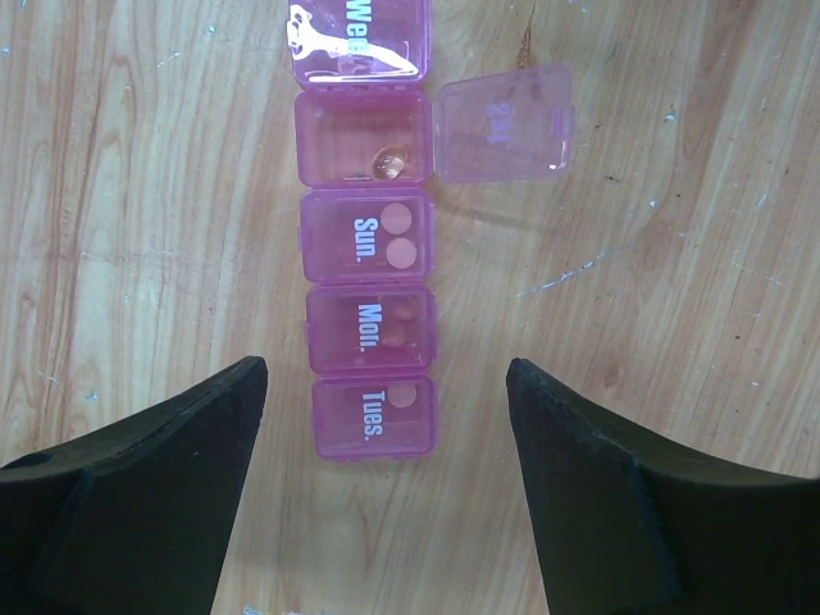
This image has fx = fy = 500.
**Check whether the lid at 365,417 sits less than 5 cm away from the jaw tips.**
Yes

